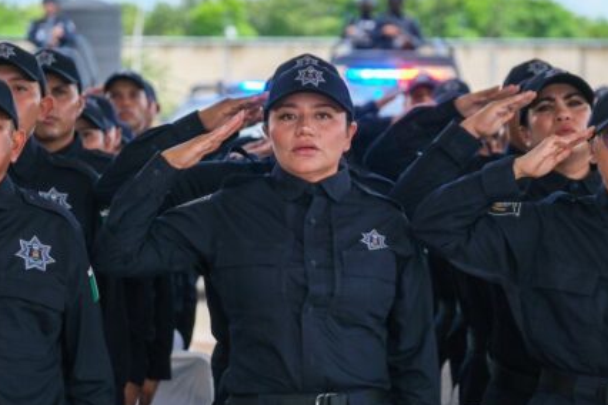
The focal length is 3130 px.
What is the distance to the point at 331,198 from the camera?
9172 mm

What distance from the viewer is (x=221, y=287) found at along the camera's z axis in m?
9.13

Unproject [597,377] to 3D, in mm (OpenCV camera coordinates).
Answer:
(841, 501, 8987)

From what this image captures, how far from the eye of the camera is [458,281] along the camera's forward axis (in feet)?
41.4

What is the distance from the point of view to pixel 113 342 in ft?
39.5

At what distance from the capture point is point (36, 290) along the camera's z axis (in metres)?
8.53

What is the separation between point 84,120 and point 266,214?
6161 millimetres

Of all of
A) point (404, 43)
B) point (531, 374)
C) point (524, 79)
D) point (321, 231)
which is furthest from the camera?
point (404, 43)

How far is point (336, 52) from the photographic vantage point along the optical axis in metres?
37.9

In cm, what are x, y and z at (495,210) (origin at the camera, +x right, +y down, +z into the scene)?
(59, 2, 963)

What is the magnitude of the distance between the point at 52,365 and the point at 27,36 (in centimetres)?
2916

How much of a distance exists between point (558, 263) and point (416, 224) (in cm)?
44

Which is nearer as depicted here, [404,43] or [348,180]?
[348,180]

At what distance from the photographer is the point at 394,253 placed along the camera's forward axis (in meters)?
9.20

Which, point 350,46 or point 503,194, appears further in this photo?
point 350,46

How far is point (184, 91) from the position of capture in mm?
57919

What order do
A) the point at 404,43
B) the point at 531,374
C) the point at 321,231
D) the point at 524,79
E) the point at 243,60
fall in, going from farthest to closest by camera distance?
the point at 243,60 → the point at 404,43 → the point at 524,79 → the point at 531,374 → the point at 321,231

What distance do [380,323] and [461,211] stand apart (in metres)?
0.45

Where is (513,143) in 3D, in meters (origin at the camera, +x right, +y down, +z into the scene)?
(0.85, -0.24, 12.81)

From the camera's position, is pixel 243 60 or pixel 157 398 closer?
pixel 157 398

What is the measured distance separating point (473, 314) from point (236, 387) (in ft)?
12.0

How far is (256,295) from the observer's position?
353 inches

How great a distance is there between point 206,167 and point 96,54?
30.4 metres
